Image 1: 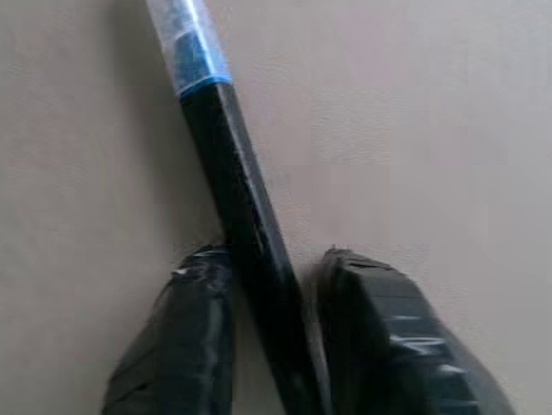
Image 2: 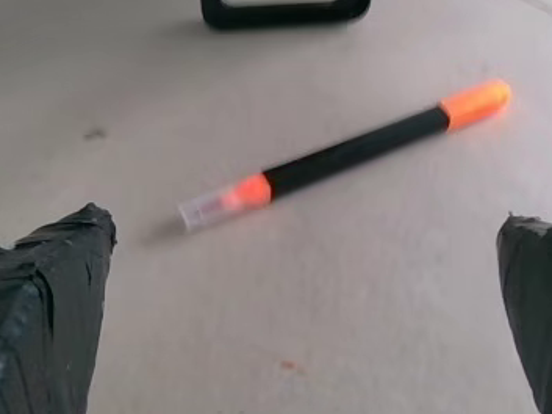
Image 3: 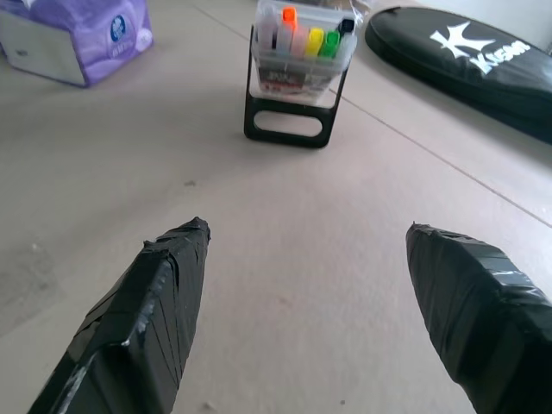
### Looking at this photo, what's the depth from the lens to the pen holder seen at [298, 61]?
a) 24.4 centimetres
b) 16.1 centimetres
a) 24.4 centimetres

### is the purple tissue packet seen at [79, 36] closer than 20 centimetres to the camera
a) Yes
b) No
b) No

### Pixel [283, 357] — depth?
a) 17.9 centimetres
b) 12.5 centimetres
a) 17.9 centimetres

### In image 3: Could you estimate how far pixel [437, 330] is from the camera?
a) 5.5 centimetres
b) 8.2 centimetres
b) 8.2 centimetres

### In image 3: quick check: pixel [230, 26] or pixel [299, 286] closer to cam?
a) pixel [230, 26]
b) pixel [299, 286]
b) pixel [299, 286]

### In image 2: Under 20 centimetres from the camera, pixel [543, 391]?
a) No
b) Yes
b) Yes

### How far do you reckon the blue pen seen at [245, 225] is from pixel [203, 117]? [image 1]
2.3 centimetres

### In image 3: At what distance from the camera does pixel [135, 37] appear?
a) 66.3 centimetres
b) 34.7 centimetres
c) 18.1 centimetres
b) 34.7 centimetres

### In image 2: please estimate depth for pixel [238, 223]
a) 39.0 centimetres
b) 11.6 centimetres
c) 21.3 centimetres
c) 21.3 centimetres

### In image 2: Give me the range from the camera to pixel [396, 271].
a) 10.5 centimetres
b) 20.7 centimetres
b) 20.7 centimetres

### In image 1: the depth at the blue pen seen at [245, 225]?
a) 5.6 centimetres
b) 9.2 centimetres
b) 9.2 centimetres

